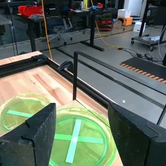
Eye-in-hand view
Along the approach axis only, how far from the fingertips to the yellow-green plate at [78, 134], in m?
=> 0.154m
